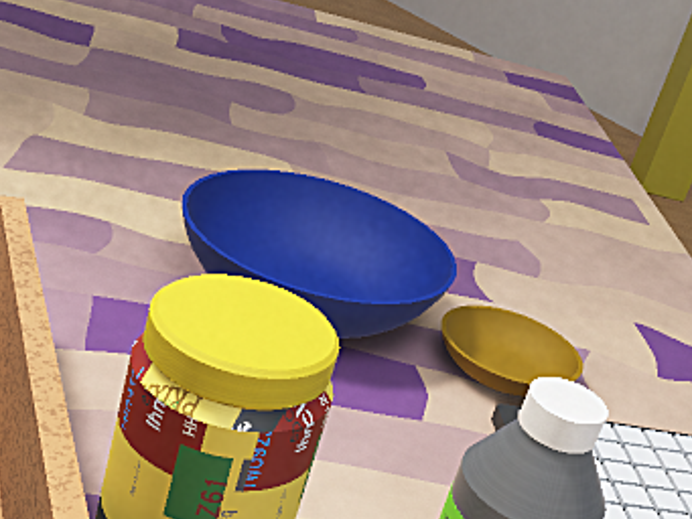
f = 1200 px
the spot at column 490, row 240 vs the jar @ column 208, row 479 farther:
the spot at column 490, row 240
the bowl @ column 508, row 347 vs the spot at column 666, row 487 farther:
the bowl @ column 508, row 347
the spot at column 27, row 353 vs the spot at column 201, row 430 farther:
the spot at column 27, row 353
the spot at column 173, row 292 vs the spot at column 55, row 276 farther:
the spot at column 55, row 276
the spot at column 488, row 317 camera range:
73.8 cm
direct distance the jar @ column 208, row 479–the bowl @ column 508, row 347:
38.7 cm
